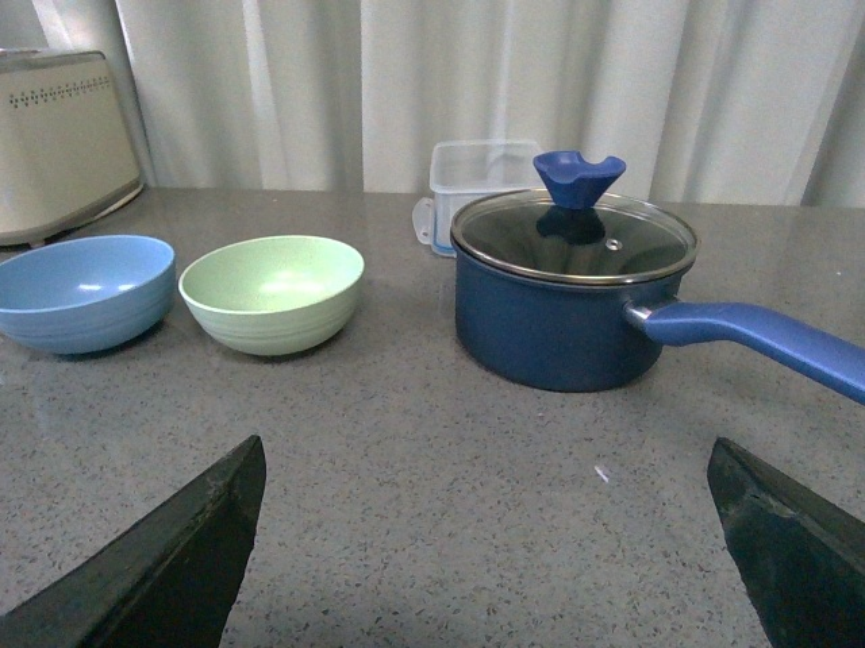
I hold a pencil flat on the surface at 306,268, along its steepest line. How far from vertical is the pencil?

Around 25 deg

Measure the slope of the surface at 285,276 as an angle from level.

Around 59 deg

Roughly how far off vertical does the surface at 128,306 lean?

Around 15 deg

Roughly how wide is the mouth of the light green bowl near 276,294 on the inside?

Around 12.6 centimeters

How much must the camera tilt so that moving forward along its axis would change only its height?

Around 60 deg

